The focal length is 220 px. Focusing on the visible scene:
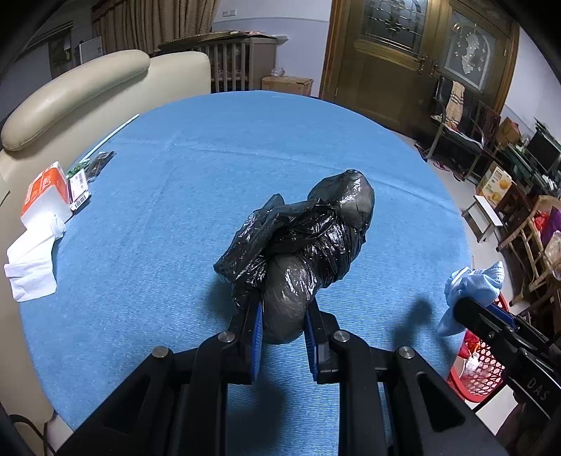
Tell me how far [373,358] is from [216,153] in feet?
1.089

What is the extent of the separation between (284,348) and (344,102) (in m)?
2.628

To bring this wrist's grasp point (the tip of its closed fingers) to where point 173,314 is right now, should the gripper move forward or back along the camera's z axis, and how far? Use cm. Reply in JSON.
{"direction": "forward", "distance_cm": 3.0}

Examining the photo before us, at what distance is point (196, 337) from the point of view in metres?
0.151

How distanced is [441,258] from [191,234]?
11.64 inches

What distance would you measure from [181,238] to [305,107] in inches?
18.34

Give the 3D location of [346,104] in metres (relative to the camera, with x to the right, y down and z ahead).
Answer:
(0.776, -1.577, 2.043)

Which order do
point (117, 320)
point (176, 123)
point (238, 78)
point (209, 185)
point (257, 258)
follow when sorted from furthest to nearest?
point (238, 78)
point (176, 123)
point (209, 185)
point (117, 320)
point (257, 258)

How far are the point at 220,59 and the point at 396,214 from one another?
2101 mm

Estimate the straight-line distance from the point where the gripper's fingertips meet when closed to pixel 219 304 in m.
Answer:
0.066

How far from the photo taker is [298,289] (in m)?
0.097

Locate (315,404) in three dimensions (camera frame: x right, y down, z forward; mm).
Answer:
(27, 122, 125)

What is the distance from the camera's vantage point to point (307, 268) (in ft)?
0.331

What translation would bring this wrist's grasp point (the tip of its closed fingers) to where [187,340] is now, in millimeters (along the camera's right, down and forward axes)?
(-73, 45, 18)

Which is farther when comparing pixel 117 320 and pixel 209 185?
pixel 209 185

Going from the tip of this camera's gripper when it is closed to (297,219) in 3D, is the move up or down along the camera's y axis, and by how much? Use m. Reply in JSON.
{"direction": "up", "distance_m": 0.045}

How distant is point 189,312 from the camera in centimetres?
16.4

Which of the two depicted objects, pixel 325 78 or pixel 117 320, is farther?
pixel 325 78

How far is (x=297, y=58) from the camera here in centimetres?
172.0

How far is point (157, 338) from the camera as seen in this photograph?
0.477 feet

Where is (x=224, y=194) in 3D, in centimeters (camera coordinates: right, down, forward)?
(-6.6, -5.7, 25.2)

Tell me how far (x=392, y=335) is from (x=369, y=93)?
8.472 ft

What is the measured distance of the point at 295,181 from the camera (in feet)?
0.900

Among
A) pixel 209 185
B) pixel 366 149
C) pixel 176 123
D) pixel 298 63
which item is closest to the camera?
pixel 209 185

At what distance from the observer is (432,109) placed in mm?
1583

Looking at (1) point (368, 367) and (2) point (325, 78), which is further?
(2) point (325, 78)

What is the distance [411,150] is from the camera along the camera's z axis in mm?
393
